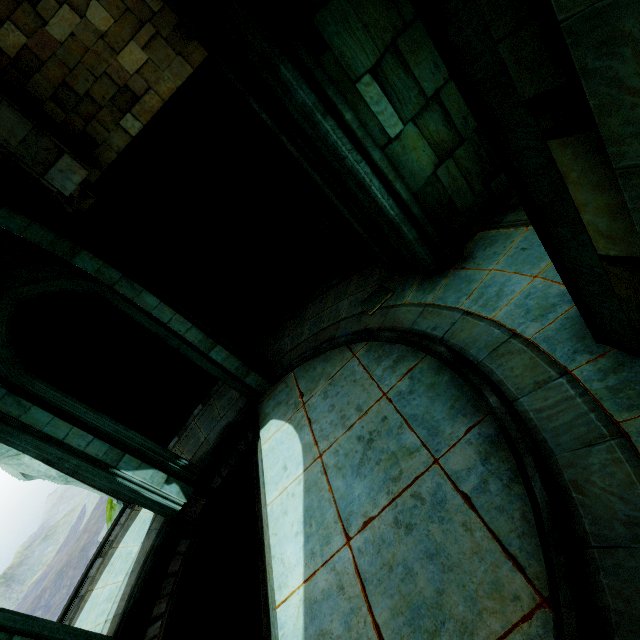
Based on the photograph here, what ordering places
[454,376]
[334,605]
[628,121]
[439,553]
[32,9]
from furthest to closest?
[32,9], [454,376], [334,605], [439,553], [628,121]

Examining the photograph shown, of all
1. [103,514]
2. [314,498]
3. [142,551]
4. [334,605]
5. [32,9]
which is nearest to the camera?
[334,605]

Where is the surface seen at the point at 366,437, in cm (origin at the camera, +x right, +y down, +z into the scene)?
(77, 194, 529)

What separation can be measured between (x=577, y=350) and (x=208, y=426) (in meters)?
9.61

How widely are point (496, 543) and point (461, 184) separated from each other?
615cm

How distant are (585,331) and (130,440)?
9.13 m

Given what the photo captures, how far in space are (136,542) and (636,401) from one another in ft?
35.1

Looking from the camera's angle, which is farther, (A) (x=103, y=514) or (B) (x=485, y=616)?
(A) (x=103, y=514)

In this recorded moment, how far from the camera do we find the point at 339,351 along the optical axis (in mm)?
7703

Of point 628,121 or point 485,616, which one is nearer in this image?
point 628,121

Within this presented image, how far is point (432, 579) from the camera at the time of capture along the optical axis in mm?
3350

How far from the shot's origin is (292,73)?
4.99m

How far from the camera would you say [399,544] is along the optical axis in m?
3.81

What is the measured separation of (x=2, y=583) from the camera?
5272cm

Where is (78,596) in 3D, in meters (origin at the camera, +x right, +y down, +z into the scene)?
(-6.51, 7.45, 8.62)

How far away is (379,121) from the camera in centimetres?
582

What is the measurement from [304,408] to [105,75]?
7678mm

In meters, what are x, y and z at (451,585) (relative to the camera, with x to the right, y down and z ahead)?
(1.32, 2.66, 3.21)

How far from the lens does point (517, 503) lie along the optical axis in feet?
10.7

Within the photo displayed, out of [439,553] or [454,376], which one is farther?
[454,376]

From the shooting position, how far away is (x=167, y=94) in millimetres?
6398

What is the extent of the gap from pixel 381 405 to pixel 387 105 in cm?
535

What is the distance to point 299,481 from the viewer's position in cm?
571
